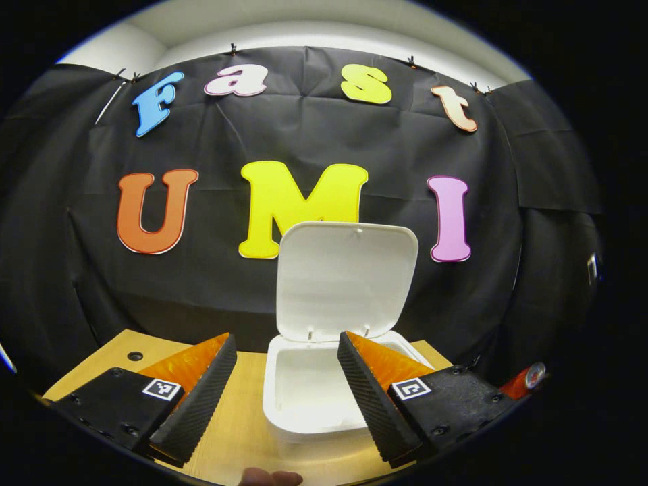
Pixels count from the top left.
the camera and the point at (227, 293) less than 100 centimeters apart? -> Yes
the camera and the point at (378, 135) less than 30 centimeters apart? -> No
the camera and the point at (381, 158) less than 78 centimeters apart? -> Yes
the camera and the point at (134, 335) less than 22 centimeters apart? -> No
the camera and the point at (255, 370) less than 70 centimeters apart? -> Yes
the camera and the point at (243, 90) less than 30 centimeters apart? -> No
